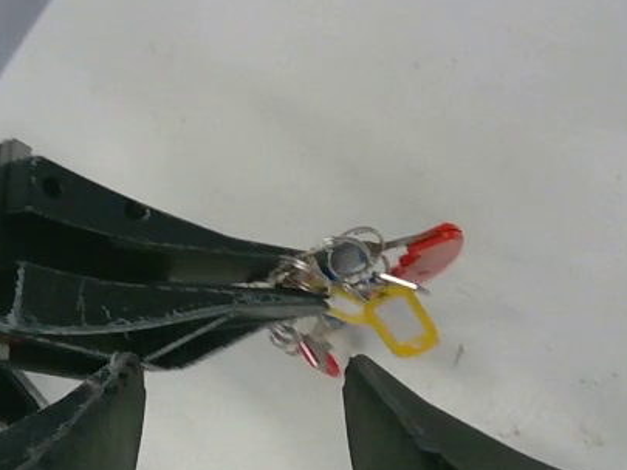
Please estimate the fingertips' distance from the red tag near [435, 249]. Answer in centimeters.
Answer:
Around 13 centimeters, I'd say.
